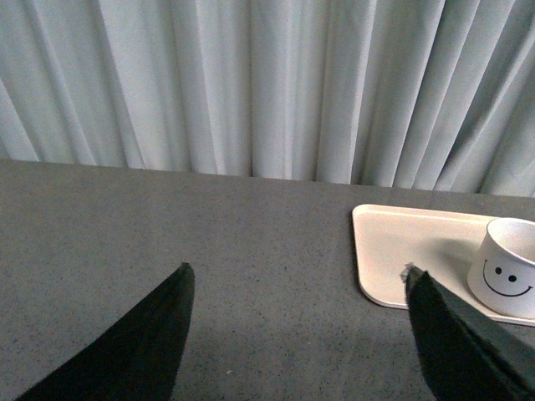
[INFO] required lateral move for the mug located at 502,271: Right
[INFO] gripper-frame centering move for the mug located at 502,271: Right 256 millimeters / down 180 millimeters
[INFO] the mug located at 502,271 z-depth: 371 millimeters
